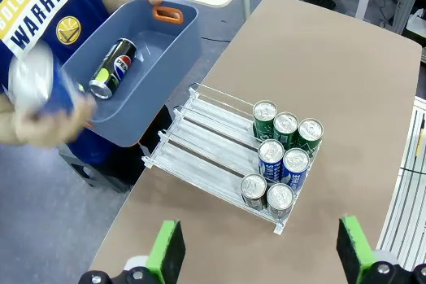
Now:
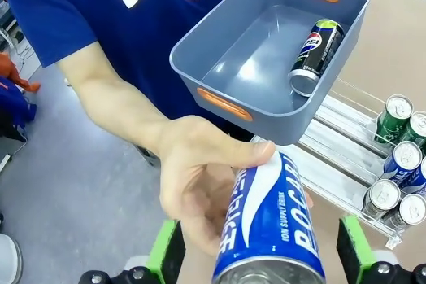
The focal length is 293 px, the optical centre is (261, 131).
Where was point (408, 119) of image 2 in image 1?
[272, 120]
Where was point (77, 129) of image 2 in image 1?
[22, 159]
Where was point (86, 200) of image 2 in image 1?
[38, 226]
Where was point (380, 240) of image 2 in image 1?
[268, 227]
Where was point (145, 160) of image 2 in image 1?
[85, 182]
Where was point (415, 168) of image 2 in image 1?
[277, 161]
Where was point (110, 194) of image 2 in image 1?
[58, 217]
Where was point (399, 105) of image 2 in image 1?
[264, 109]
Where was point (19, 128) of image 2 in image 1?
out of view
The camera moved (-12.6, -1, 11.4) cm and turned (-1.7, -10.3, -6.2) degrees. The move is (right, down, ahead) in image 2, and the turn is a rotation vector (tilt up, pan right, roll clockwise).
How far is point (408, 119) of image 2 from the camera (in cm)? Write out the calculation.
In image 1: (272, 120)
Lens distortion: too large to triangulate
Estimated depth ~ 48.1 cm
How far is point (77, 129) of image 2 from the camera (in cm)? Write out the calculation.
In image 1: (22, 159)
Lens distortion: too large to triangulate
Estimated depth ~ 187.7 cm
